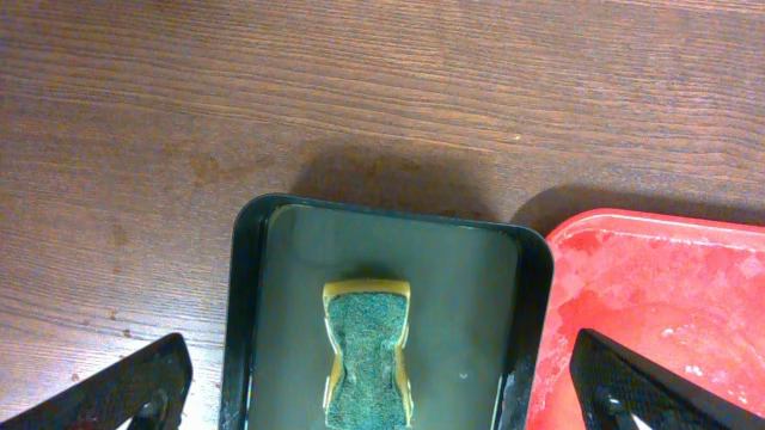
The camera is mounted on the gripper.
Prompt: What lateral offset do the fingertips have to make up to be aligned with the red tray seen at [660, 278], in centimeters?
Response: right 19.0

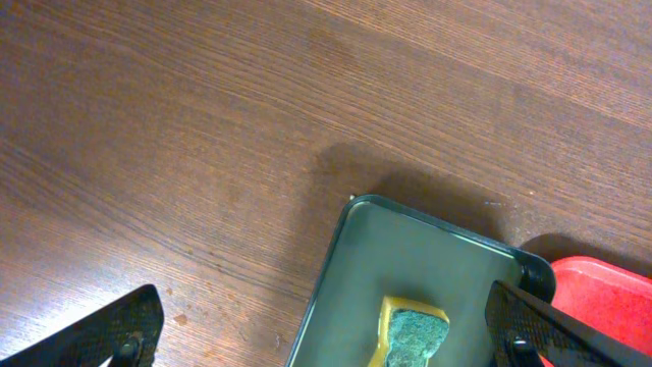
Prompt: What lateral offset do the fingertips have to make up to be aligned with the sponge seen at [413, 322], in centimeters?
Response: right 7.4

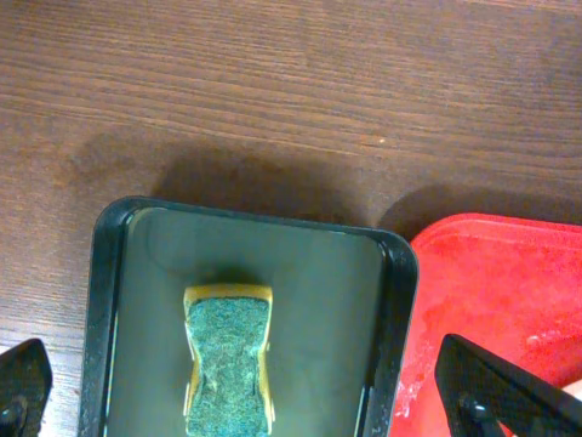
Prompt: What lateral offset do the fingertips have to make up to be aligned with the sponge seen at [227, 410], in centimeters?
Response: left 1.1

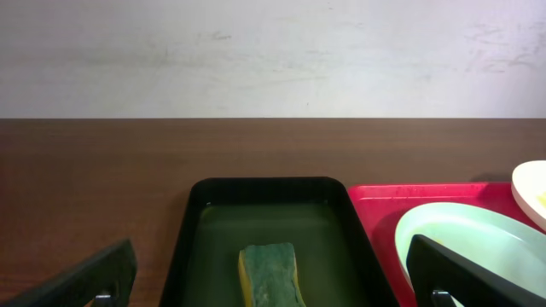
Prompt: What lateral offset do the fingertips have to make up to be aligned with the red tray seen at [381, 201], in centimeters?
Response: right 15.0

